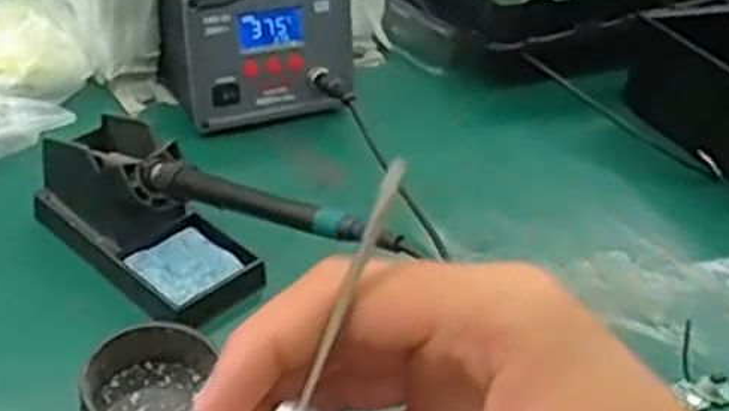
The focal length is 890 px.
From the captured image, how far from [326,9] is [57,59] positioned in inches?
8.24

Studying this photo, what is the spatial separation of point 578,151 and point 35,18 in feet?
1.389

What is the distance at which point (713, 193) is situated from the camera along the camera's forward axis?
26.93 inches

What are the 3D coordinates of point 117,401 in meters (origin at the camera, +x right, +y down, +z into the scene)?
(-0.127, 0.101, 0.447)

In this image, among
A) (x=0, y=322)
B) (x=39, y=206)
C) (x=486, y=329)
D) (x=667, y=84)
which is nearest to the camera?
(x=486, y=329)

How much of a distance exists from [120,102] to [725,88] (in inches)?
18.30

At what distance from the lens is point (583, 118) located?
713mm

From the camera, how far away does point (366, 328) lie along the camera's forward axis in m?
0.199

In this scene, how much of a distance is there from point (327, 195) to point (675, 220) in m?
0.241

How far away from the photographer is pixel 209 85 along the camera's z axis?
2.121 ft

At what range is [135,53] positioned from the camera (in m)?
0.688

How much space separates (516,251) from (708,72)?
24.3 cm

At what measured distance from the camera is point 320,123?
2.225ft

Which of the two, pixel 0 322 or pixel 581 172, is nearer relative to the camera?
pixel 0 322

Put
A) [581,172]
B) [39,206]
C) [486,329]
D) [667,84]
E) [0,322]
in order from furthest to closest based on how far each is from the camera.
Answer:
[667,84], [581,172], [39,206], [0,322], [486,329]

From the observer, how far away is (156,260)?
1.725ft

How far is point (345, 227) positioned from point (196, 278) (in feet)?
0.458

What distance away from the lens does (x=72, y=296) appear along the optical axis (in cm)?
50.3

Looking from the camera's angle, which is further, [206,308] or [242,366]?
[206,308]

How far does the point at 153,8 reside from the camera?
2.219 feet

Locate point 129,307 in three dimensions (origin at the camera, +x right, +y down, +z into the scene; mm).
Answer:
(-133, 57, 490)

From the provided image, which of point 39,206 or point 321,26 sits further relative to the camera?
point 321,26

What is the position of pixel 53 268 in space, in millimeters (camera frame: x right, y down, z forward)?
(-190, 38, 526)
